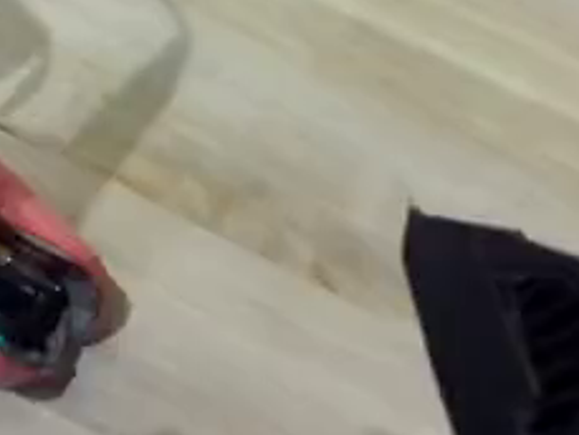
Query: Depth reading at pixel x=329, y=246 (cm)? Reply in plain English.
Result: The estimated depth of pixel x=329, y=246 from the camera is 57.3 cm.
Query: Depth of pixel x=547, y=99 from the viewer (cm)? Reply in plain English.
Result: The range from the camera to pixel x=547, y=99 is 63.1 cm.
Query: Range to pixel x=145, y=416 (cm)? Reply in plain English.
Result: Along the camera's viewing axis, pixel x=145, y=416 is 52.2 cm out.
